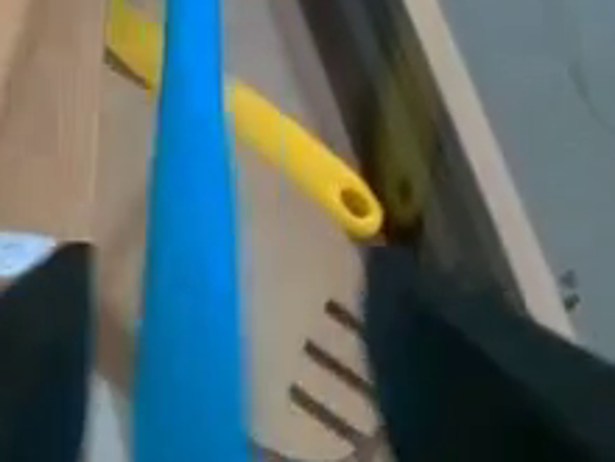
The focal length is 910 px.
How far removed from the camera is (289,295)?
224 millimetres

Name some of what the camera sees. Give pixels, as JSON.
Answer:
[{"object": "blue spoon", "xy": [188, 152]}]

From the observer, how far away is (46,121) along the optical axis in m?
0.148

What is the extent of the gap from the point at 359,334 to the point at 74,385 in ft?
0.491

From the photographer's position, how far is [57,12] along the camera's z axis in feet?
0.541

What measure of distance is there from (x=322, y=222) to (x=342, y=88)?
0.045m

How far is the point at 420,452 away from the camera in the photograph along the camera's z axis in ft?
0.298

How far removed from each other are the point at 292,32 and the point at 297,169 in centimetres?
5.0

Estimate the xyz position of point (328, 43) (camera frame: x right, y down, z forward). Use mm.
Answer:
(5, -53, 259)

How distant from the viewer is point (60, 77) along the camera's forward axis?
0.511 feet

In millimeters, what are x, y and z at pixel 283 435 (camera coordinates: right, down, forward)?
(-6, 46, 216)

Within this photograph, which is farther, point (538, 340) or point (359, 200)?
point (359, 200)

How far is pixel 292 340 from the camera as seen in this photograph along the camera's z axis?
22.2cm

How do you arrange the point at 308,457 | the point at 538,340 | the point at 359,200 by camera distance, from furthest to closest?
the point at 359,200 → the point at 308,457 → the point at 538,340

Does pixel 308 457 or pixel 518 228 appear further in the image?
pixel 518 228

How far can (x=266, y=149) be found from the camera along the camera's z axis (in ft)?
0.750

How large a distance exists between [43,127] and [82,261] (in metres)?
0.059

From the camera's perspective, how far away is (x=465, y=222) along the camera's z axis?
0.249 metres
